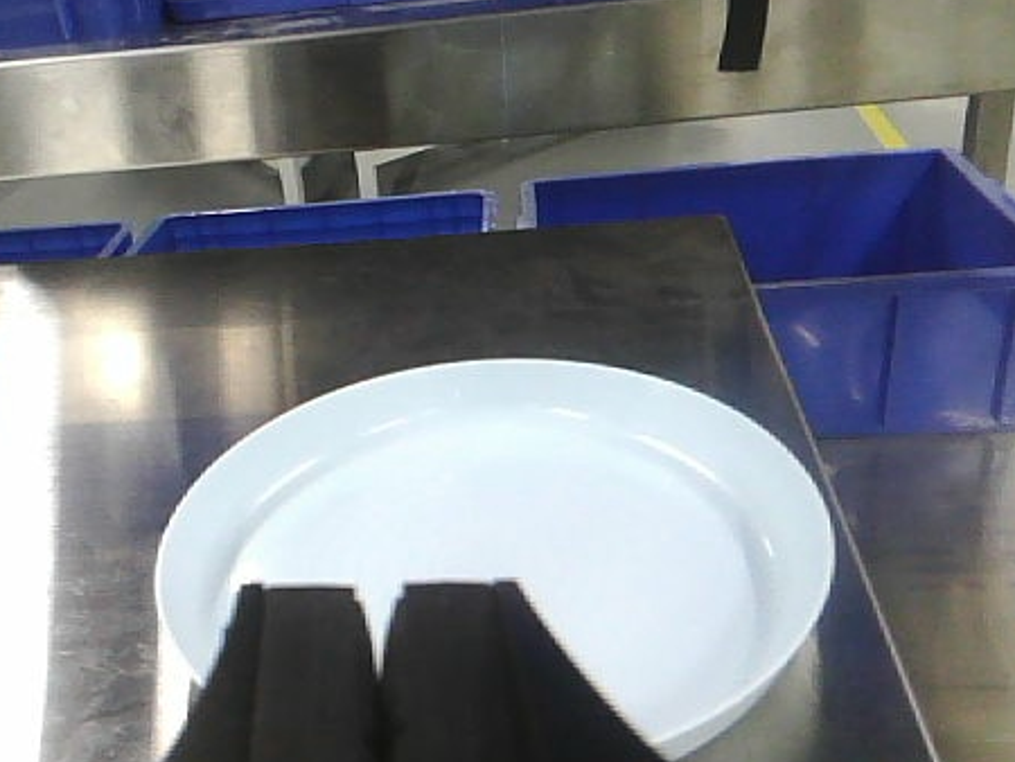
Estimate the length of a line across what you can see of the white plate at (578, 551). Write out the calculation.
Real size ≈ 18.3 cm
Opposite edges: (192, 486), (826, 593)
Size in the image = √((826 − 192)² + (593 − 486)²) = 643 px
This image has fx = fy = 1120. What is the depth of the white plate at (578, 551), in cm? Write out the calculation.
Distance = focal length × real size ÷ size in the image = 1120 × 18.3 ÷ 643 = 31.9 cm
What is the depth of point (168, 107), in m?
0.548
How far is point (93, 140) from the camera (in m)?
0.561
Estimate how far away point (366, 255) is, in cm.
54.8
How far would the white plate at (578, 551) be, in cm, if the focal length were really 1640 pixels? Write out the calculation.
Distance = focal length × real size ÷ size in the image = 1640 × 18.3 ÷ 643 = 46.7 cm
